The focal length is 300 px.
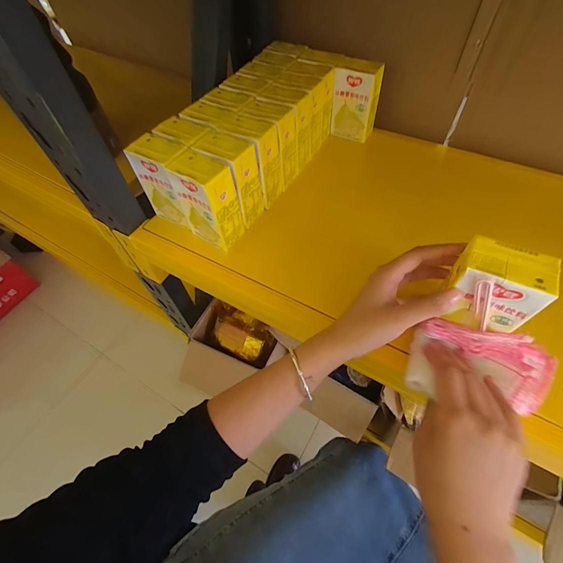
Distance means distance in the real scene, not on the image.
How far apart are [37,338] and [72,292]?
0.723 feet

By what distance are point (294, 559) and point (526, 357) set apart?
36.9 cm

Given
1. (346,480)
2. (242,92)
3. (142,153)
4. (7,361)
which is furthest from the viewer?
(7,361)

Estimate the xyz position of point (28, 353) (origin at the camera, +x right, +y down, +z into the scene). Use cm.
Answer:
(-99.3, 28.4, 119.8)

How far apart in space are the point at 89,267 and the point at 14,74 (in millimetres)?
1261

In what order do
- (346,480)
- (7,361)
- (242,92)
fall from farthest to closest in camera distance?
(7,361) > (346,480) > (242,92)

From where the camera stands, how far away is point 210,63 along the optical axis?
44.8 centimetres

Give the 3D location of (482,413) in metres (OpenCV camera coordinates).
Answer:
(0.153, 0.101, 0.233)

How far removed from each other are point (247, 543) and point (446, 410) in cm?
34.6

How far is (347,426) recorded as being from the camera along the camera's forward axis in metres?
0.500

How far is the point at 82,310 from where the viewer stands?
1339 millimetres

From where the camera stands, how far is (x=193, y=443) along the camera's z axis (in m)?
0.298

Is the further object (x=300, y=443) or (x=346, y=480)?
(x=300, y=443)

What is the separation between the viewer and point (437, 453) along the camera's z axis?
23.1 cm

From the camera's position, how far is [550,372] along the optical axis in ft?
0.897

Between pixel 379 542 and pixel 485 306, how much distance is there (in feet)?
1.223

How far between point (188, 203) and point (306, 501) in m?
0.448

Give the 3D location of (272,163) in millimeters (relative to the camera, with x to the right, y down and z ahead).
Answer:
(-12, -154, 400)

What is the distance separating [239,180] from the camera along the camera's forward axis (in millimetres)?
358

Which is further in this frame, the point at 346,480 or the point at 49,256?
the point at 49,256

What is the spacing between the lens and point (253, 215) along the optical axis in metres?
0.420

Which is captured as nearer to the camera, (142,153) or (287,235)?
(142,153)

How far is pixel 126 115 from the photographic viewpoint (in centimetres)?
91.6
